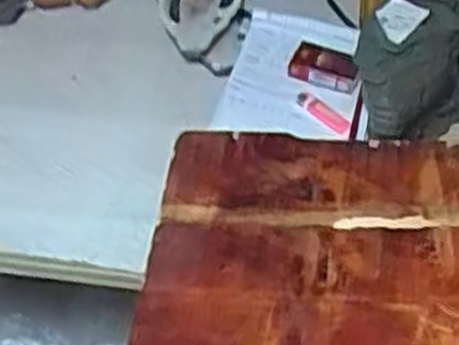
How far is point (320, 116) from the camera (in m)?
1.048
